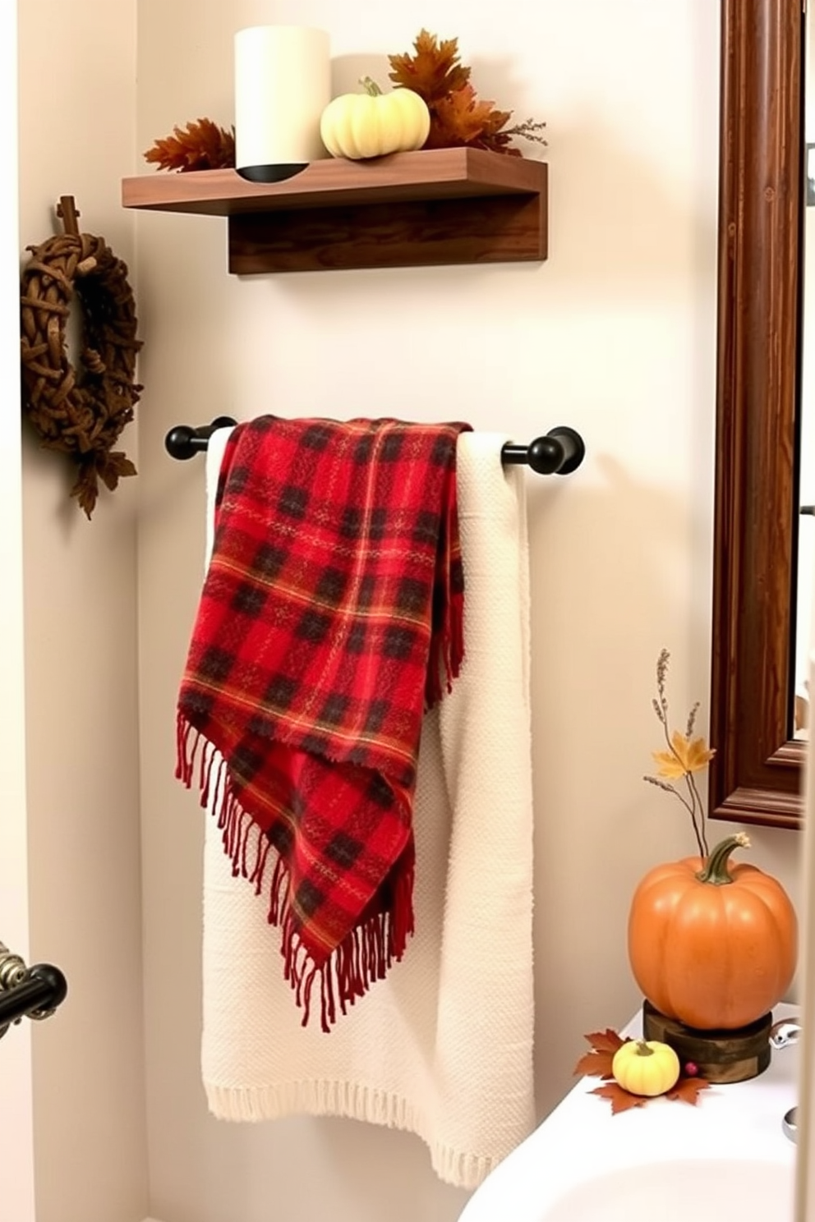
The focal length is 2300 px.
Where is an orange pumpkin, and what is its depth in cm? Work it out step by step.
Location: (711, 939)
Edge pixels: (694, 858), (731, 1029)
Size in the image = √((731 - 694)² + (1029 - 858)²) = 175 px
True size ≈ 15.0 cm
Distance = focal length · true size / size in the image = 2300 · 15.0 / 175 = 197.1 cm
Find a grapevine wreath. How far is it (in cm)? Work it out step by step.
Location: (104, 355)
Edge pixels: (65, 195), (89, 516)
Size in the image = √((89 - 65)² + (516 - 195)²) = 322 px
True size ≈ 31.9 cm
Distance = focal length · true size / size in the image = 2300 · 31.9 / 322 = 227.9 cm
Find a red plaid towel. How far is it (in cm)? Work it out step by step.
Location: (328, 676)
Edge pixels: (323, 1023), (338, 422)
Size in the image = √((338 - 323)² + (1023 - 422)²) = 601 px
True size ≈ 55.9 cm
Distance = focal length · true size / size in the image = 2300 · 55.9 / 601 = 213.9 cm
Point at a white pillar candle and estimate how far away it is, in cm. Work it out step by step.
Location: (278, 99)
Edge pixels: (270, 181), (287, 25)
Size in the image = √((287 - 270)² + (181 - 25)²) = 157 px
True size ≈ 14.6 cm
Distance = focal length · true size / size in the image = 2300 · 14.6 / 157 = 213.9 cm
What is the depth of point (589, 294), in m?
2.165
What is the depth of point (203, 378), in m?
2.391
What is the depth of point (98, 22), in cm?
232.3
